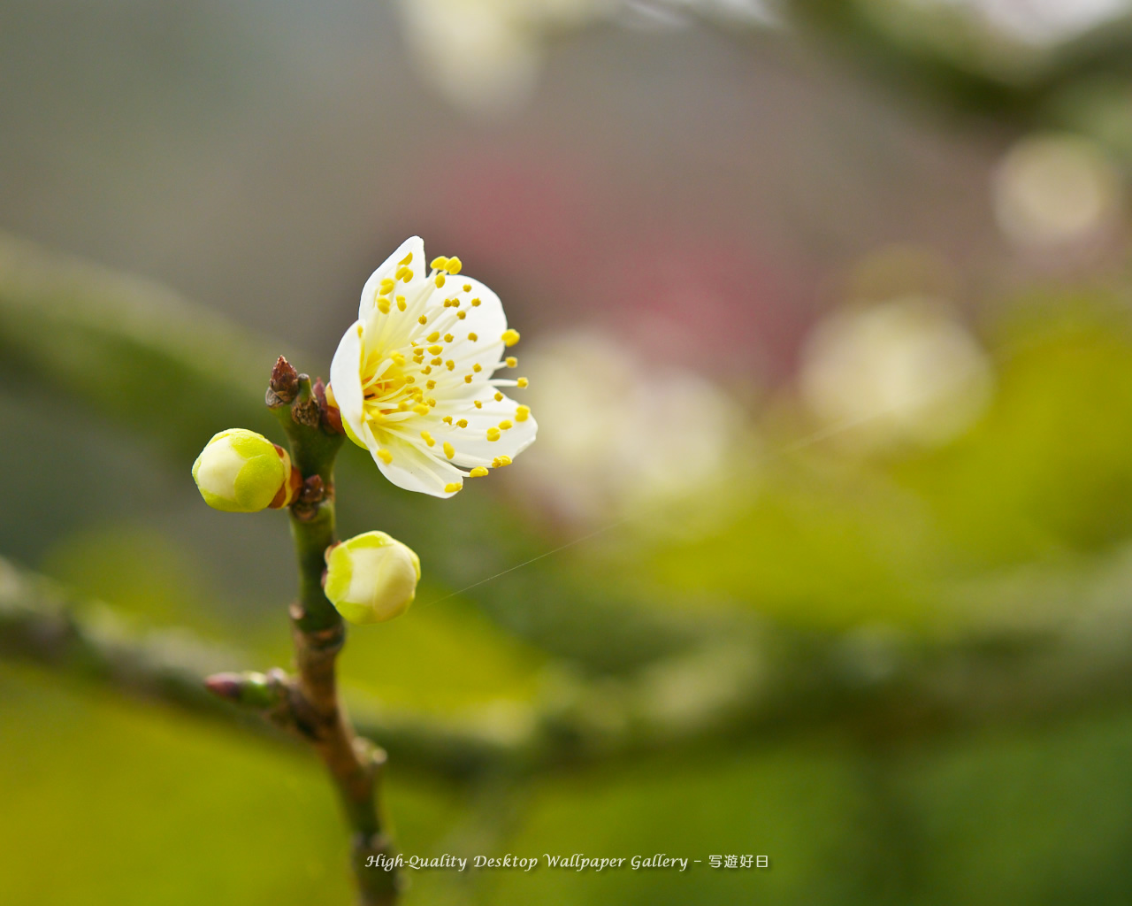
the white plum blossom at (x=431, y=375)_width ... 2.4 centimetres.
sensor-to-flower petal at (x=348, y=379) distance ... 11.6 centimetres.
